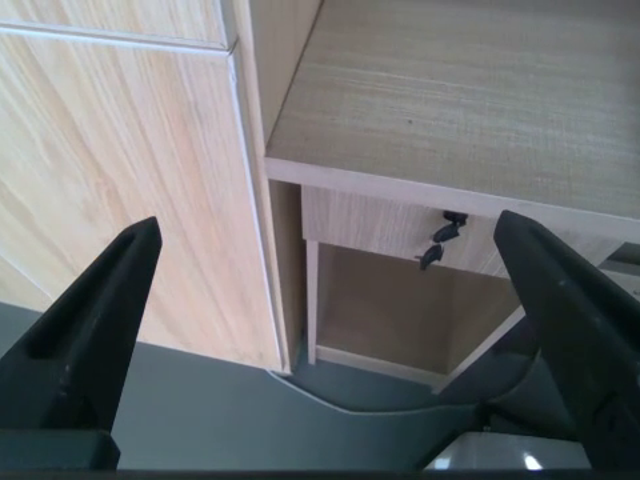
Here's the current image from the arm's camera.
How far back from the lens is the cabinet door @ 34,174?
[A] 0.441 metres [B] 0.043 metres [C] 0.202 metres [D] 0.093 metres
A
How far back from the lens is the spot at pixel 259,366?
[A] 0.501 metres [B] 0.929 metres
B
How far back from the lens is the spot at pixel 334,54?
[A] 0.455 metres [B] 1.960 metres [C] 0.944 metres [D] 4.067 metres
A
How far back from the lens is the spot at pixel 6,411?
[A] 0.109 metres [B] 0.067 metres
B
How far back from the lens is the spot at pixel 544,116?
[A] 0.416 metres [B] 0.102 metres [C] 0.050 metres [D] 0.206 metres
A
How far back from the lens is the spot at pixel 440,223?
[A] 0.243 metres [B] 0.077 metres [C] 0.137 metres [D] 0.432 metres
D
